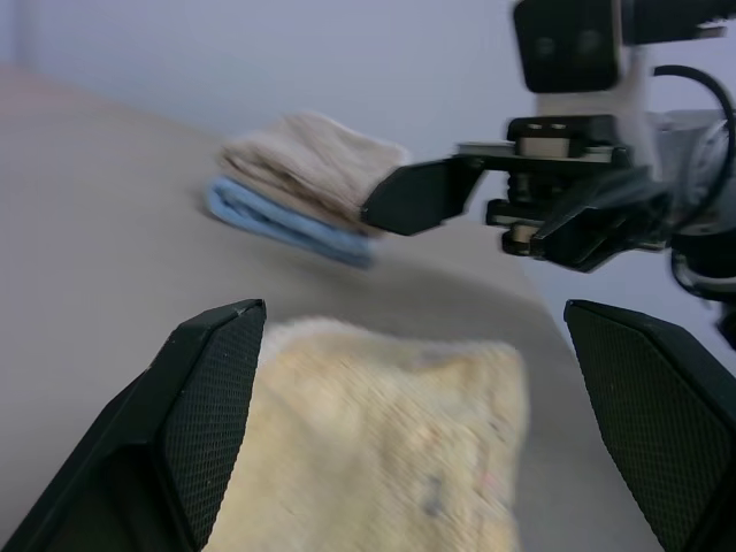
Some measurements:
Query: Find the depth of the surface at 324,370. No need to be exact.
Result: 23 centimetres.
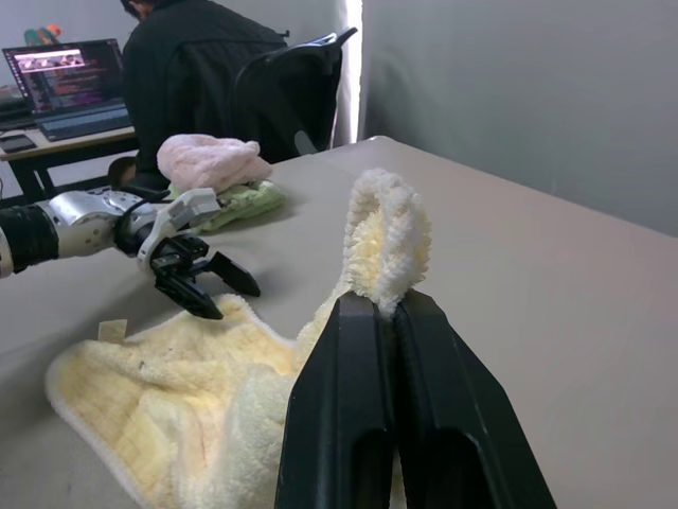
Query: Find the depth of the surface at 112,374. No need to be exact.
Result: 37 centimetres.
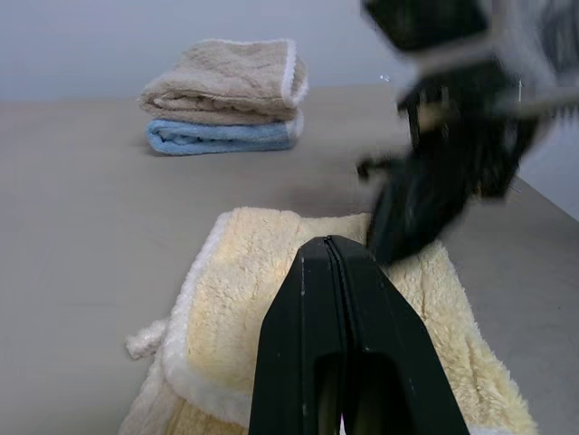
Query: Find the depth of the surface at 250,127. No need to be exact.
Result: 34 centimetres.
